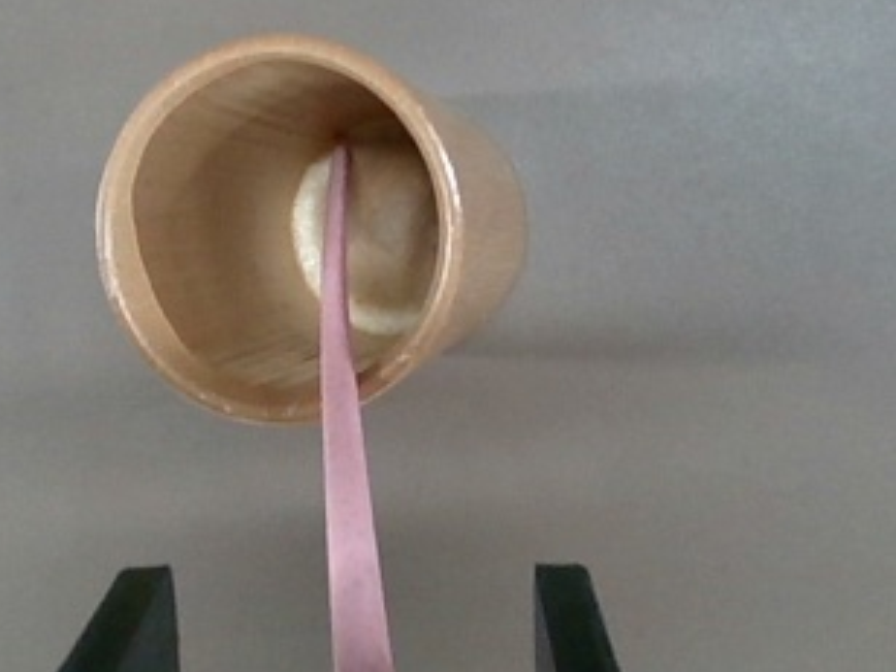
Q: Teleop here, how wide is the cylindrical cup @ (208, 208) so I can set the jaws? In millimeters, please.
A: 85 mm.
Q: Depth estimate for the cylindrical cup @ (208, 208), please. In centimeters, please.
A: 29.7 cm.
